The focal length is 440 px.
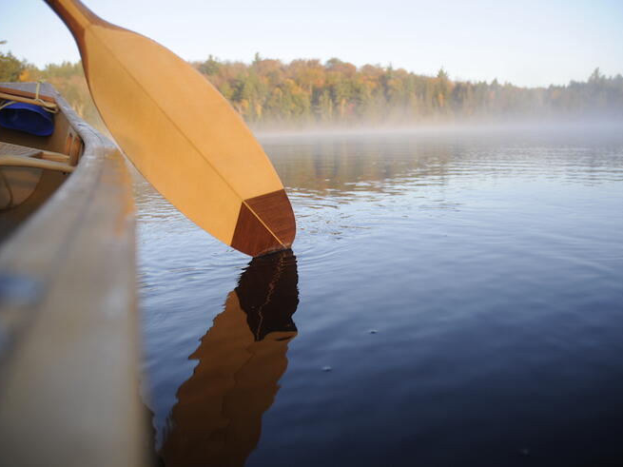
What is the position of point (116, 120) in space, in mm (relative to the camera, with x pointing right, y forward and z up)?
(-1981, 4520, 1152)

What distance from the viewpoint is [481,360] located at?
2.87m

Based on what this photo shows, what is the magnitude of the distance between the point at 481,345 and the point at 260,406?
1.62 metres

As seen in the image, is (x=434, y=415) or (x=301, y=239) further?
(x=301, y=239)

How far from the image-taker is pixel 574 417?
7.41ft

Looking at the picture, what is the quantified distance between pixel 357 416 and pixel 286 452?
0.45 m

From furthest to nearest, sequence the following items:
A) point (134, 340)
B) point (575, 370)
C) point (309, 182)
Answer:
point (309, 182) > point (575, 370) > point (134, 340)

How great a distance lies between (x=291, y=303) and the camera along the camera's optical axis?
4072 millimetres

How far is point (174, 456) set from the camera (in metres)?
2.09

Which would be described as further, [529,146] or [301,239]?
[529,146]

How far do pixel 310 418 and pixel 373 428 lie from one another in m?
0.35

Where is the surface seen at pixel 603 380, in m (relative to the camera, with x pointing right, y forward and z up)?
(1.75, 2.56, -0.88)

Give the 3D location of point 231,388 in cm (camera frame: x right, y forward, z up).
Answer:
(-48, 267, -94)

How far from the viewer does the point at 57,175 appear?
3922mm

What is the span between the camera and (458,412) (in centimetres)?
237

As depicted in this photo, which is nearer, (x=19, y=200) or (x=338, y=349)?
(x=338, y=349)

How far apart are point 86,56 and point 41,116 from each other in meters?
1.10

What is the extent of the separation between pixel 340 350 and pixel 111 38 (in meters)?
3.87

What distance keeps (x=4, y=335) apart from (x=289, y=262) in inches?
197

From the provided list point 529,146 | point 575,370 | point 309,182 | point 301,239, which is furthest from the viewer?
point 529,146

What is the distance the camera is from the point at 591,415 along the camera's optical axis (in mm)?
2264

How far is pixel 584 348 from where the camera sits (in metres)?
2.93

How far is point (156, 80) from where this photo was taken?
4.68 meters
